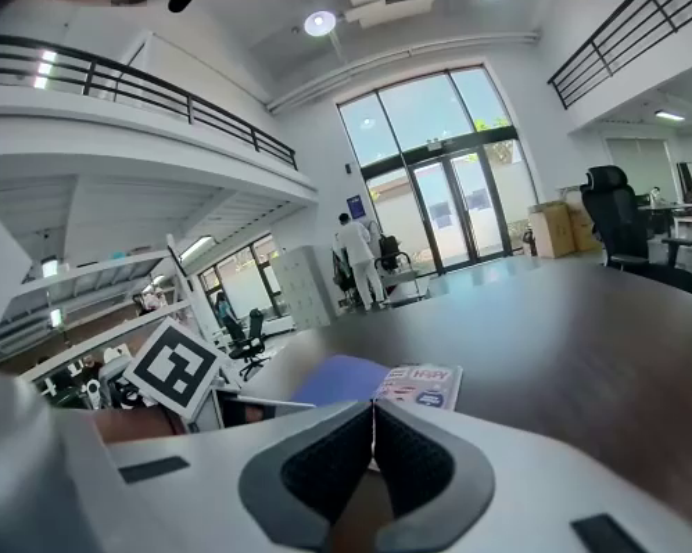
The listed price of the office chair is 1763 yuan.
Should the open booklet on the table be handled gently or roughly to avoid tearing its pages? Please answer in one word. Gently
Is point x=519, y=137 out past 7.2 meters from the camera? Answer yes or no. No.
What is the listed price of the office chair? 1763 yuan
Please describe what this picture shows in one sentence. A gripper is positioned at a dark table with an open, colourful booklet on it, in a bright, high-ceilinged workspace with large glass doors, office chairs and a person in light clothing standing in the background.
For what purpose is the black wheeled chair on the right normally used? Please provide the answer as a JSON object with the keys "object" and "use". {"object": "office chair", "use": "sitting at a desk or table"}
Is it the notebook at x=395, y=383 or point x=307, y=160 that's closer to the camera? The notebook at x=395, y=383.
